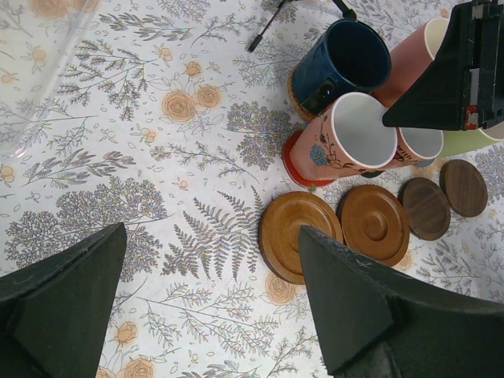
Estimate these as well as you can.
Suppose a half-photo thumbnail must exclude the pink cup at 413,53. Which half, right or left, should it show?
Left.
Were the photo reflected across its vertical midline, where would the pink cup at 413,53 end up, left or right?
Left.
